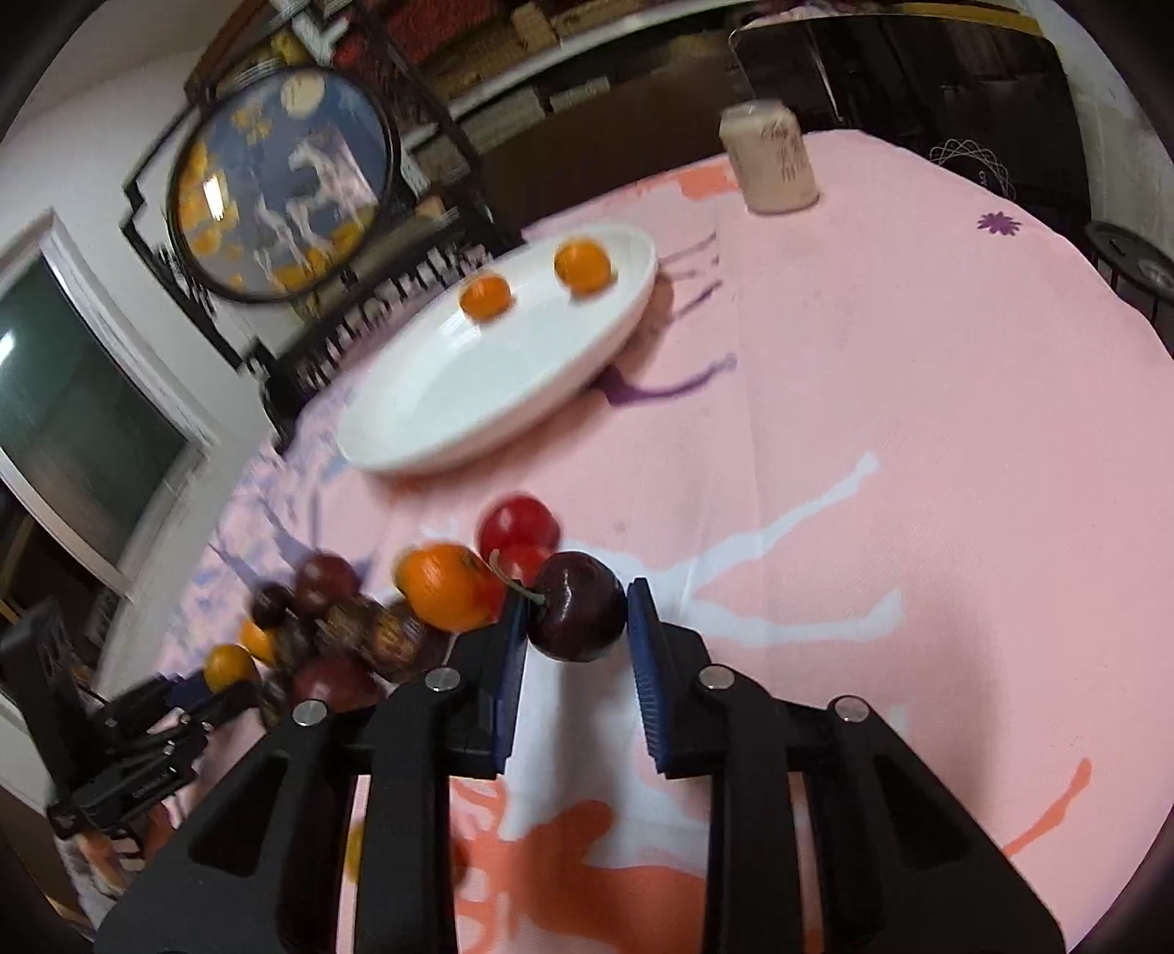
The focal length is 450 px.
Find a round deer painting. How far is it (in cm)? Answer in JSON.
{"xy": [279, 187], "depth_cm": 34.4}
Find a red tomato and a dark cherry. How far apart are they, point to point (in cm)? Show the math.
Red tomato: pixel (519, 518), depth ≈ 17.2 cm
Dark cherry: pixel (580, 617), depth ≈ 11.0 cm
Difference across the image ≈ 3.1 cm
Depth difference = 17.2 − 11.0 = 6.2 cm
Total distance = √(difference across the image² + depth difference²) = √(3.1² + 6.2²) = 6.9 cm
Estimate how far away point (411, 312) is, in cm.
49.9
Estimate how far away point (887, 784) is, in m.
0.051
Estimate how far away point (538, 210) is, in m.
1.045
